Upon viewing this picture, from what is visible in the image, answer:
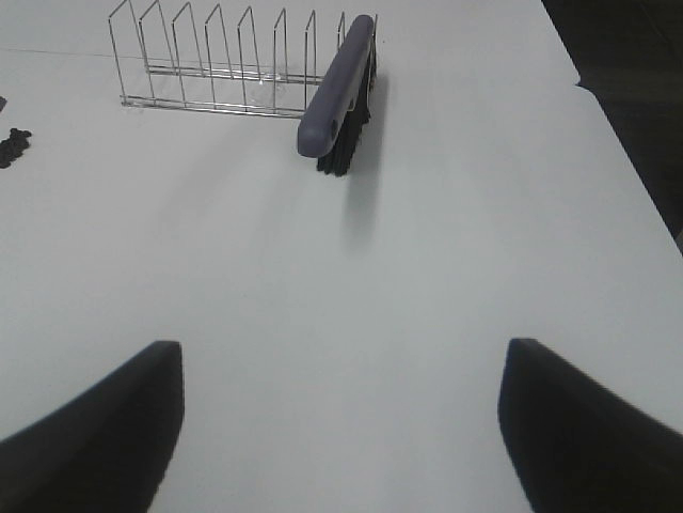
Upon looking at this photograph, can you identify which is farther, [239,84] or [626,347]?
[239,84]

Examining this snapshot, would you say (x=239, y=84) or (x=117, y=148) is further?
(x=239, y=84)

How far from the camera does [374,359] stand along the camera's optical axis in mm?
413

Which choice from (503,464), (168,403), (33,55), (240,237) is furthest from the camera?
(33,55)

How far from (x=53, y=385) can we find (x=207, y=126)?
0.338m

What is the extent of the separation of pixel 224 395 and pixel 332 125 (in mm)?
215

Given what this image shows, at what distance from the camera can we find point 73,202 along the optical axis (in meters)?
0.523

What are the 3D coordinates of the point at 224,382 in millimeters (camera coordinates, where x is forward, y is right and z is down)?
(395, -86, 106)

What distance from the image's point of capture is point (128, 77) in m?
0.688

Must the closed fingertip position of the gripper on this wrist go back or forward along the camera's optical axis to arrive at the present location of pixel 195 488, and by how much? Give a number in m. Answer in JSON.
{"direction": "forward", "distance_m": 0.222}

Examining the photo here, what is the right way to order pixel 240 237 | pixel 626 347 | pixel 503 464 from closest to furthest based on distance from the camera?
pixel 503 464, pixel 626 347, pixel 240 237

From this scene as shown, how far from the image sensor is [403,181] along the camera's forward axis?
22.41 inches

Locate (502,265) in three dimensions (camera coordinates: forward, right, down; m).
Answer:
(0.487, 0.146, 0.025)

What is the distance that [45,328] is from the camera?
42.1 cm

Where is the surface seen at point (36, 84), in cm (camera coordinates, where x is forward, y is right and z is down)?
(66.6, -37.6, -18.9)

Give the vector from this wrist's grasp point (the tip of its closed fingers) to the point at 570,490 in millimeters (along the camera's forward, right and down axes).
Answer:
(-27, 39, 12)

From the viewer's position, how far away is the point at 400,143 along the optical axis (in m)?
0.618

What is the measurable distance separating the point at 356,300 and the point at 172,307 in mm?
152

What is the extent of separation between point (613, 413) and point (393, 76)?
684 millimetres

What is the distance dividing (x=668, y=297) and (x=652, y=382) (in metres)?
0.096

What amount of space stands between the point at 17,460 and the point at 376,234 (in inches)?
17.49

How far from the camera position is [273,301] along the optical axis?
44.7 cm

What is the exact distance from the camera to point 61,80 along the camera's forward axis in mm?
675

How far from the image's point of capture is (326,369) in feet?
1.329

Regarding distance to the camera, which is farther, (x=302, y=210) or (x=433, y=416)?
(x=302, y=210)

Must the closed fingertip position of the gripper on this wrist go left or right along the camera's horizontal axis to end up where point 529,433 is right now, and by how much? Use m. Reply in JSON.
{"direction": "right", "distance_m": 0.038}

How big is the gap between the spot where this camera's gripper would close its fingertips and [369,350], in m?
0.304
